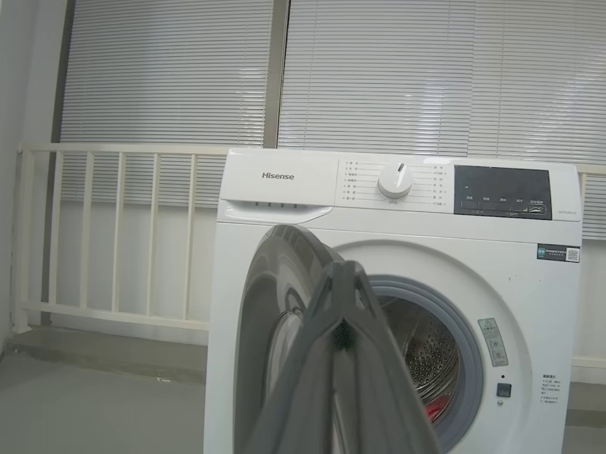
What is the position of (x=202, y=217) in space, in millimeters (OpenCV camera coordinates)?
(-475, -40, 1550)

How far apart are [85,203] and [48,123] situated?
524 millimetres

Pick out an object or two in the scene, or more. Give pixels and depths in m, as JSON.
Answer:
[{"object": "cream railing", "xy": [115, 239], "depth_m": 1.556}]

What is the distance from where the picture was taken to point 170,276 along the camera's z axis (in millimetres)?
1565

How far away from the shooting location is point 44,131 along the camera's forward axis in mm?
1695

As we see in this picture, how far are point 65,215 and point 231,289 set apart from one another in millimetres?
1518

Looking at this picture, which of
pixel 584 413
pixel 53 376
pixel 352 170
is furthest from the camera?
pixel 53 376

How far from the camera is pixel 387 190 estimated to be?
1.580 ft

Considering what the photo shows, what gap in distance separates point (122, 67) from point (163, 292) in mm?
1162

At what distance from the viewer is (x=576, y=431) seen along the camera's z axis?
1.01m

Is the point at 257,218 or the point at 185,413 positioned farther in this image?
the point at 185,413

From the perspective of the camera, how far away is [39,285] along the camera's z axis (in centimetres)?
162.1

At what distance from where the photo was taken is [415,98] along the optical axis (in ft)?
4.45

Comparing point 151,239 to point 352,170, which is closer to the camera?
point 352,170

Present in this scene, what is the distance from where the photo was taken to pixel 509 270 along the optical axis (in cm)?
44.6

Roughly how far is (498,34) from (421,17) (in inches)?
13.88

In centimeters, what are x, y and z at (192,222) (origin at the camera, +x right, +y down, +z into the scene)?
(-51.5, -1.5, 153.6)

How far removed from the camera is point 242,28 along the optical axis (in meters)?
1.55
